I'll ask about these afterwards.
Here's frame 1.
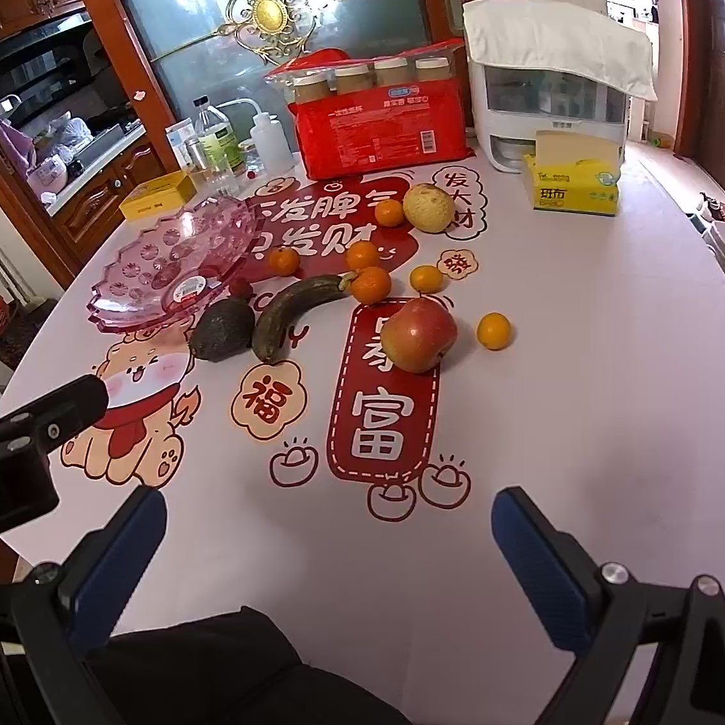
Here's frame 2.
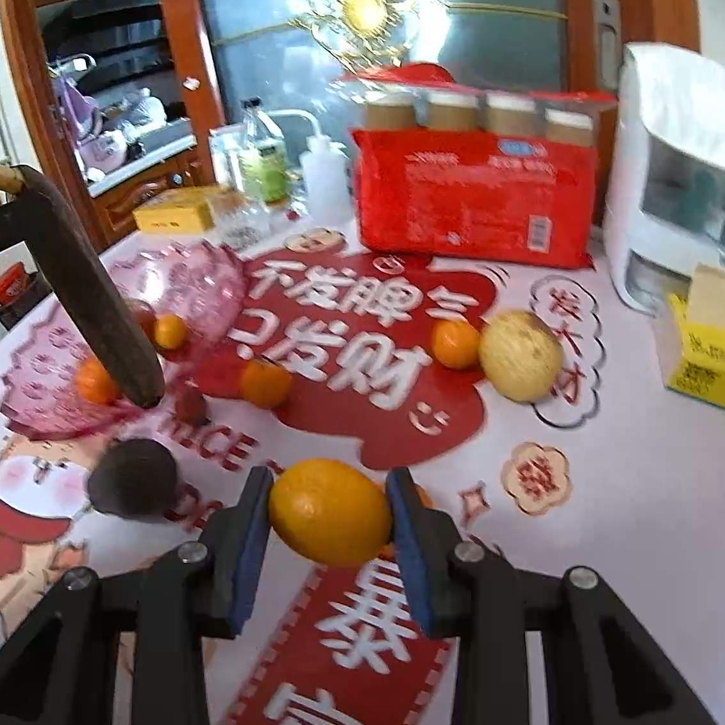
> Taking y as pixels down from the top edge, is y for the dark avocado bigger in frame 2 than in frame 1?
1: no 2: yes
2
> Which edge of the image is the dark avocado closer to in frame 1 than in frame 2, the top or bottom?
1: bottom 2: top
2
